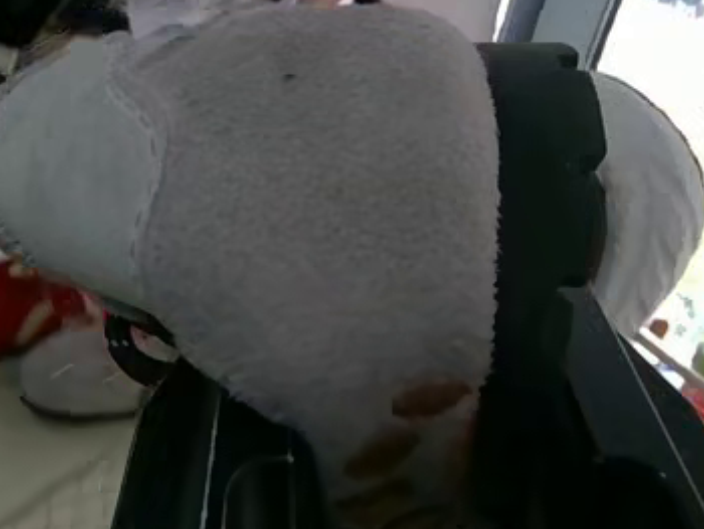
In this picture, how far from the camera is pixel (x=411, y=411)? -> 6.4 centimetres
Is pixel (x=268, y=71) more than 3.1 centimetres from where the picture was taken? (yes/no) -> yes
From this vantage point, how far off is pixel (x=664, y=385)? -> 6.8 centimetres
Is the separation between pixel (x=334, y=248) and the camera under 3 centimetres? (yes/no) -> no
